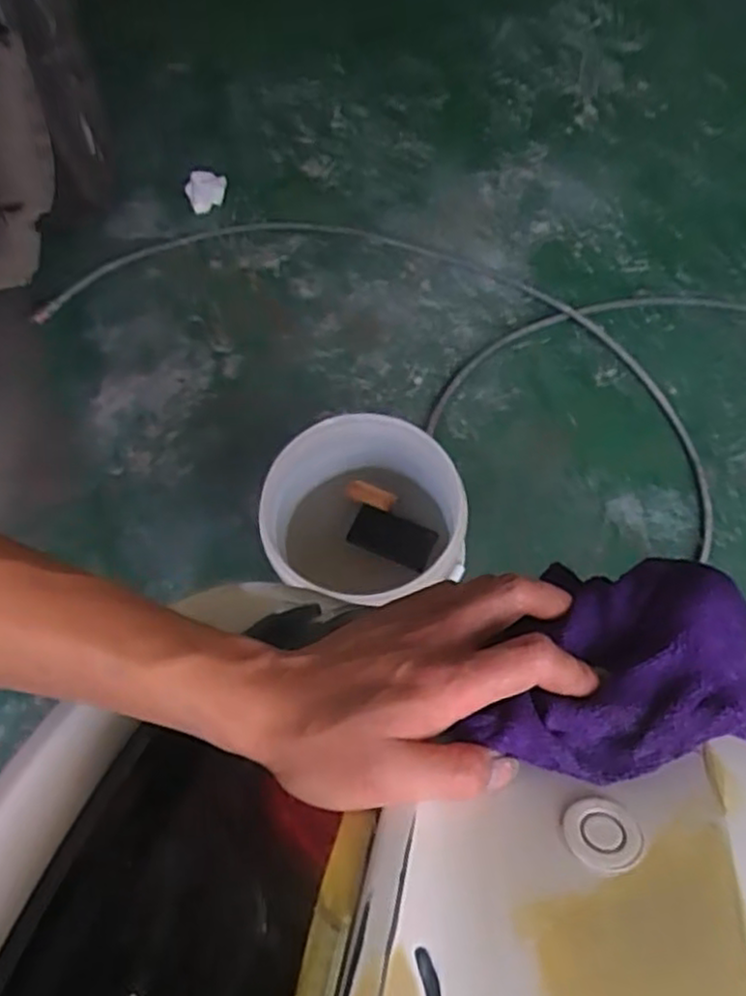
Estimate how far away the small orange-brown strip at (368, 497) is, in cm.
114.7
